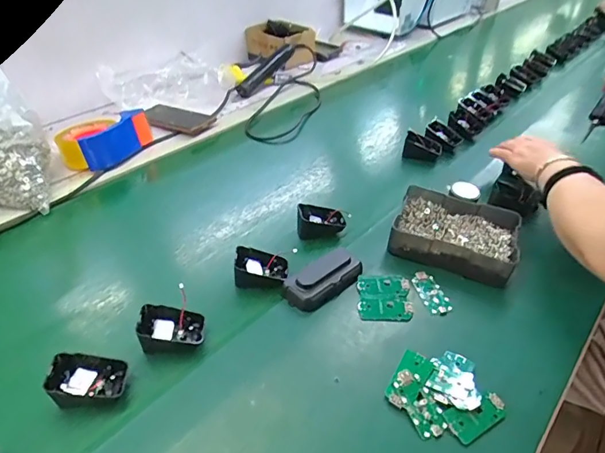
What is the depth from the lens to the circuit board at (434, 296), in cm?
55.8
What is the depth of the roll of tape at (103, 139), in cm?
80.6
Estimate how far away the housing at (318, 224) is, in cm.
65.1
